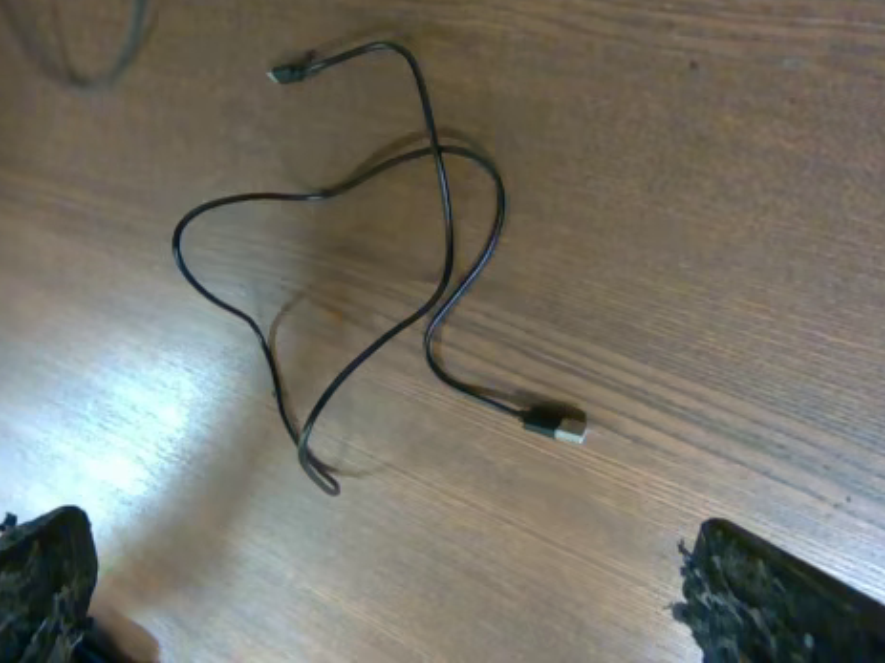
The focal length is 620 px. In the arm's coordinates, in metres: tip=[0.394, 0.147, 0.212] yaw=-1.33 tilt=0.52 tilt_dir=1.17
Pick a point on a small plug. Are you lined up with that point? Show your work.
Small plug: pixel (553, 421)
Going straight down, the gripper lands at: (593, 341)
Error right in the image ~ -0.017 m
Error up in the image ~ -0.040 m
Image right, in the arm's axes = (cos(yaw), sin(yaw)) = (cos(-1.33), sin(-1.33)) = (0.238, -0.971)
Image up, in the arm's axes = (-sin(yaw), cos(yaw)) = (0.971, 0.238)
Move = error right * image right + error up * image up = -0.017 * (0.238, -0.971) + (-0.040) * (0.971, 0.238) = (-0.043, 0.007) m
Target = tip + move = (0.394, 0.147) + (-0.043, 0.007) = (0.351, 0.154) m
Distance to move = sqrt((-0.043)**2 + 0.007**2) = 0.044 m
Lined up (within 0.02 m)? 0.044 >= 0.02, so no
